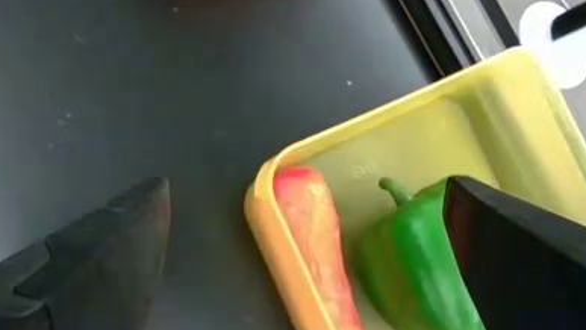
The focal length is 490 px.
How far away is the yellow-green bin at (503, 100) from the hand's fingertips (inches)? Just the number.
9.4
How far apart are the fingertips and the green pepper at (415, 267) (inches)? Just the number.
5.4
